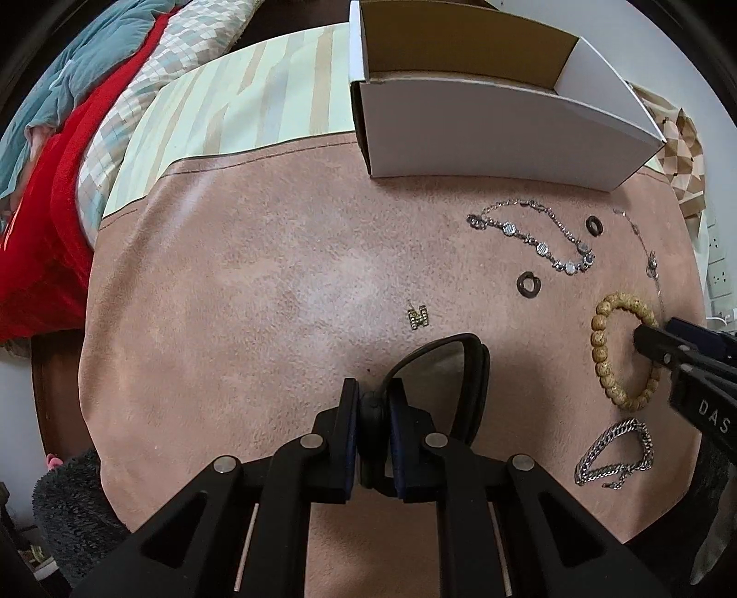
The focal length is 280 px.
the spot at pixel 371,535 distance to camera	11.8 centimetres.
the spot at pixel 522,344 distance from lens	12.8 centimetres.
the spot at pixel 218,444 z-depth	13.1 centimetres.
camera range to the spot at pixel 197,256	14.8 centimetres.
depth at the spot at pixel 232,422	13.2 centimetres.
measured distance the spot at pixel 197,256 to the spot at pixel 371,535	19.1 centimetres.
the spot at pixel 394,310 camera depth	13.6 centimetres.
